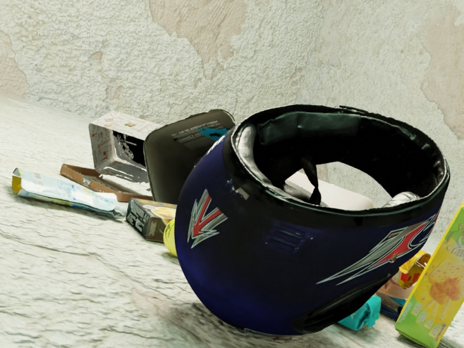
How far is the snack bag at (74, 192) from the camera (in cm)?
98.9
